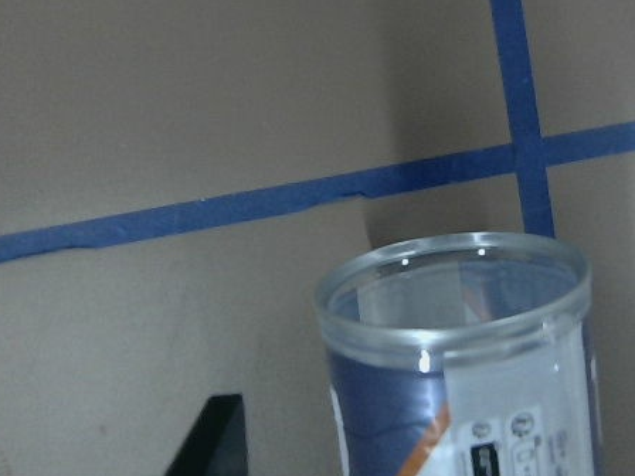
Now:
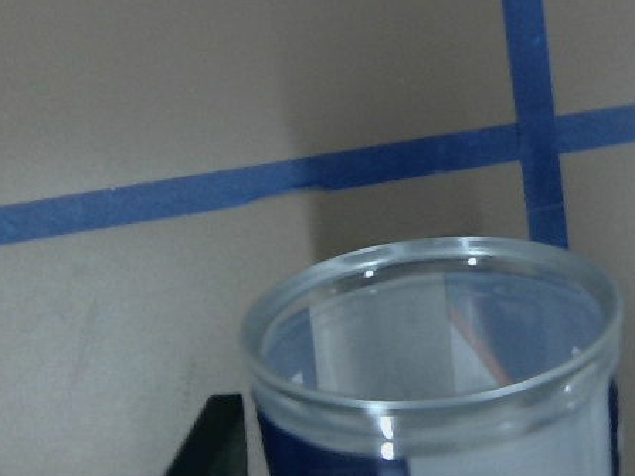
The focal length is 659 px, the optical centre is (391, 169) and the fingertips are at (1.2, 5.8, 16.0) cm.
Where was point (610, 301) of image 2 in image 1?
[582, 267]
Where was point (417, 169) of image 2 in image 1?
[436, 180]
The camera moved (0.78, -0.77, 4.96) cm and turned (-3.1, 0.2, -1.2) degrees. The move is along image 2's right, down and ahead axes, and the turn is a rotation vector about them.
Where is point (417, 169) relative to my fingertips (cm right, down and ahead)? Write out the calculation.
Same point in image 1: (436, 180)
Lens distortion: small
Without the rotation = (436, 180) rotated by (3.1, -0.2, 1.2) degrees = (434, 145)
Shift in y = 145 - 169 = -24 px
Pixels from centre = 145 - 169 = -24 px
Depth = (focal length * move down - pixels from centre * move ahead) / shift = (659 * (-0.77) - (-24) * 4.96) / (-24) = (-507.43 - (-119.04)) / (-24) = -388.39 / (-24) = 16.2 cm
Right of the camera = (x - centre x) * depth / focal length = (417 - 391) * 16.2 / 659 = 0.6 cm
Down from the camera = (y - centre y) * depth / focal length = (169 - 169) * 16.2 / 659 = 0.0 cm
Offset = (right, down, depth) - fingertips = (0.6, 0.0, 16.2) - (1.2, 5.8, 16.0) = (-0.6, -5.8, 0.2) cm
Would the fingertips close on that exact spot? no
